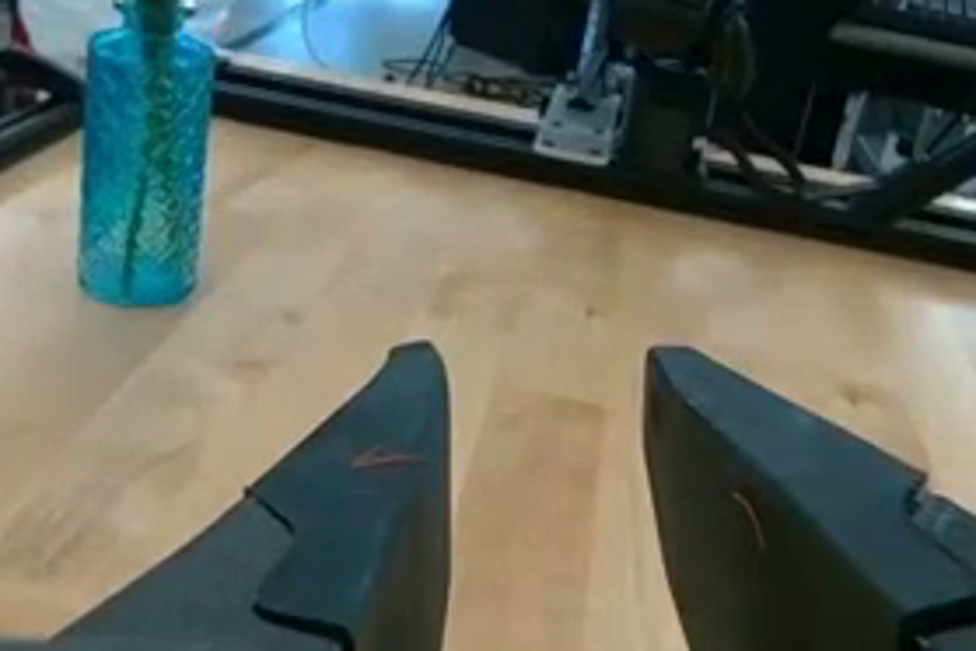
In a per-half count of items, which half's total, left or right, does the teal vase not add to?
Answer: right
For someone being photographed and looking back at this camera, is the teal vase on their right or left?
Answer: right
